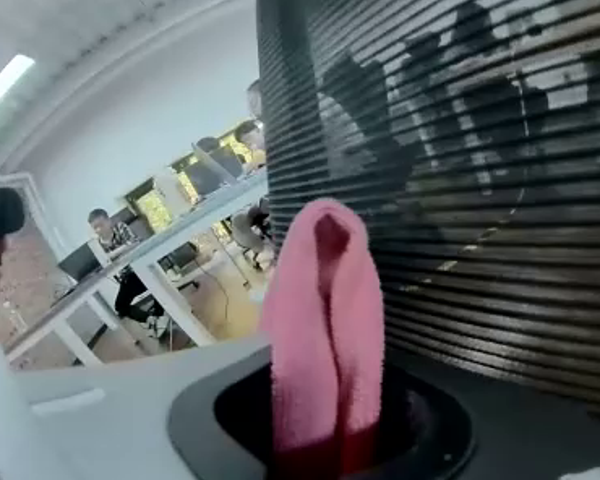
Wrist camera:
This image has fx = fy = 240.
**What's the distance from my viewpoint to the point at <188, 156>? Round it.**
Approximately 275cm.

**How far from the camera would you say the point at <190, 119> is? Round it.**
It's about 258cm away.

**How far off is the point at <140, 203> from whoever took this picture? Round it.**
It's roughly 287cm from the lens.

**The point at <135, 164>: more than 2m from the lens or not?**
Yes

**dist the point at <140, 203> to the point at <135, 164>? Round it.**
My estimate is 49cm.

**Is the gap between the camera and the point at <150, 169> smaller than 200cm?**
No

